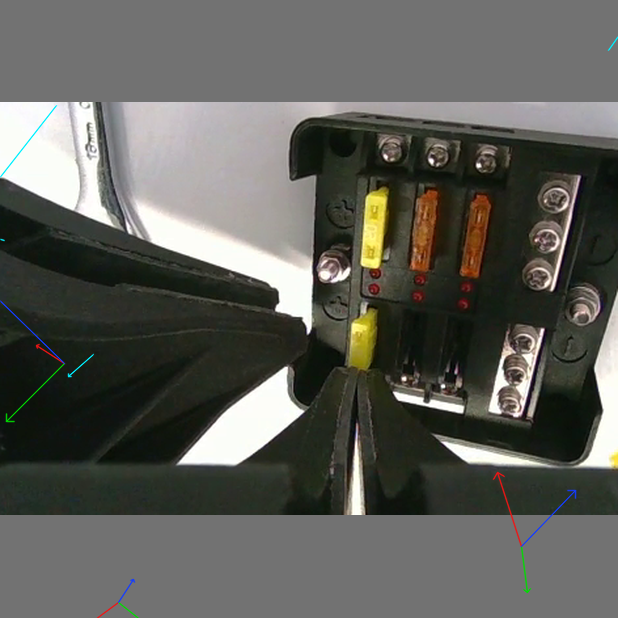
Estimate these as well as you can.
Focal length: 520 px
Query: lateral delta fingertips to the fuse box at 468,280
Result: right 3.2 cm
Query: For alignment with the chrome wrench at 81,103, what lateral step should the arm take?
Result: left 8.8 cm
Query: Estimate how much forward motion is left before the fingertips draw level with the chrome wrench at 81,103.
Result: 7.9 cm
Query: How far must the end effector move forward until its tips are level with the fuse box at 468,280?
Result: 1.0 cm
